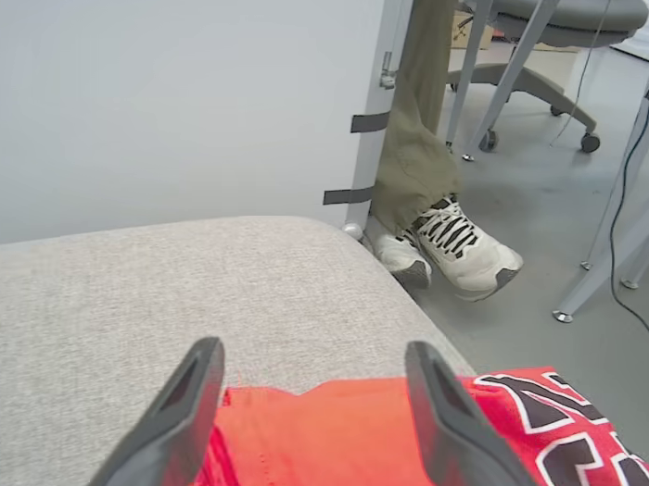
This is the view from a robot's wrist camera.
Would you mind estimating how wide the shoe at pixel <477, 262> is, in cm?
10.4 cm
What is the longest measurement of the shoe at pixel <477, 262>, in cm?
19.9 cm
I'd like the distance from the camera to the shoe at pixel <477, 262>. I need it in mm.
844 mm
